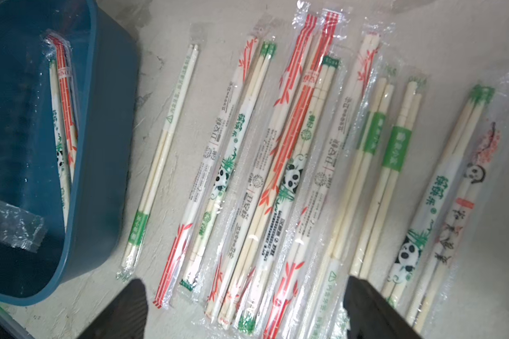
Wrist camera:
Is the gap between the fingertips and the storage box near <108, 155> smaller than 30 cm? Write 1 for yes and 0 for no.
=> 1
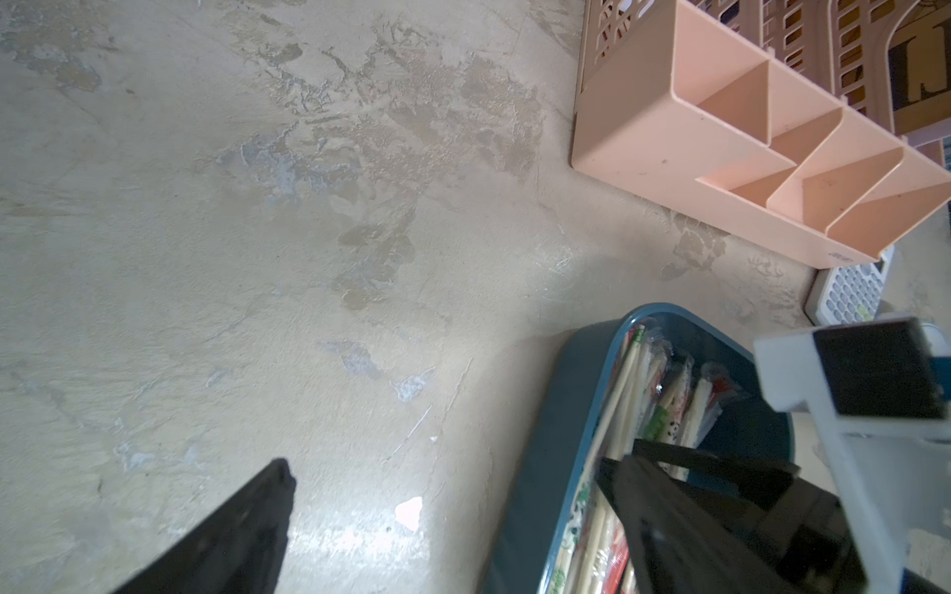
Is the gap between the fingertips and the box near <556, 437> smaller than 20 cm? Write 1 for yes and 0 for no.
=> 1
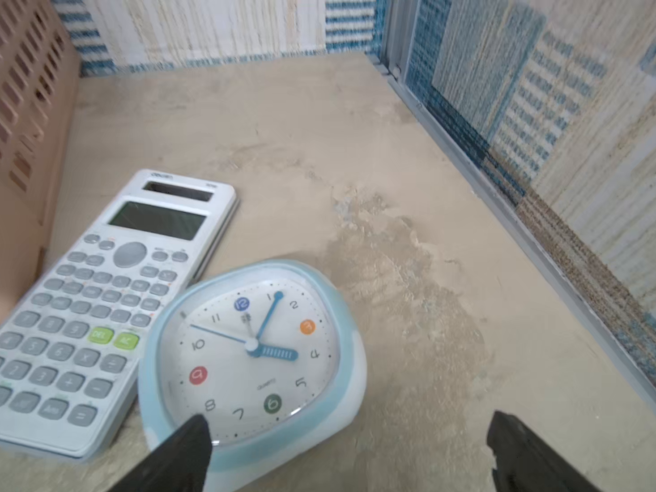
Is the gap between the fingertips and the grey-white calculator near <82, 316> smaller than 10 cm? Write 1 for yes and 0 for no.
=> 0
